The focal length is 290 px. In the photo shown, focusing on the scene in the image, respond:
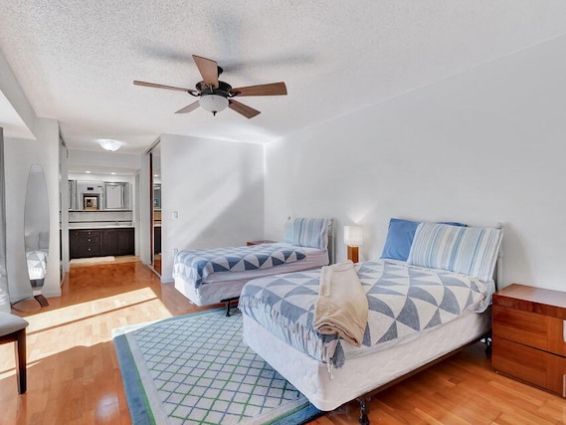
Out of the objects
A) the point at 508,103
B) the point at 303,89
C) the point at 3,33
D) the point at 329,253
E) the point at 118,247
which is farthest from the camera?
the point at 118,247

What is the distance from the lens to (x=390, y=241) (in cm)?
338

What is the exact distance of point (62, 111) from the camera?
382cm

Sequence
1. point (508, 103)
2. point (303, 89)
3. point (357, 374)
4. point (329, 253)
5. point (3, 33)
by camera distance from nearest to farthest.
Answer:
point (357, 374) → point (3, 33) → point (508, 103) → point (303, 89) → point (329, 253)

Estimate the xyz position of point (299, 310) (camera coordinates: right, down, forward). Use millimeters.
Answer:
(102, 604, 1830)

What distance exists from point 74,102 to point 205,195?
244cm

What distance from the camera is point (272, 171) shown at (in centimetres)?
584

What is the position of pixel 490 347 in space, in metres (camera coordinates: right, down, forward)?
(1.81, 1.18, 2.65)

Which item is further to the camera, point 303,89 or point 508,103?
point 303,89

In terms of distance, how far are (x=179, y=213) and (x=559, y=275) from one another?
4.85m

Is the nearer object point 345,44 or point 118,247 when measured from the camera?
point 345,44

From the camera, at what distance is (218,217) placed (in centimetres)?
552

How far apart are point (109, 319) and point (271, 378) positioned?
2210 mm

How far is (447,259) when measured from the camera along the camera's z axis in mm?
2763

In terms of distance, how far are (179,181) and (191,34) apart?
3243mm

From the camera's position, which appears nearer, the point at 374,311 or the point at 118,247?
the point at 374,311

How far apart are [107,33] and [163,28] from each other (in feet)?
1.45

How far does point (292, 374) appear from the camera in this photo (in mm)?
1853

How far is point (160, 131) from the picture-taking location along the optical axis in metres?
4.91

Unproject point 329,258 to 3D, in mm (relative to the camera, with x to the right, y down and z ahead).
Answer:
(717, 707, 4586)

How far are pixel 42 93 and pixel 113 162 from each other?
360 cm

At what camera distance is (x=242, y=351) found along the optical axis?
260 cm

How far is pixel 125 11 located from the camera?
1.91m
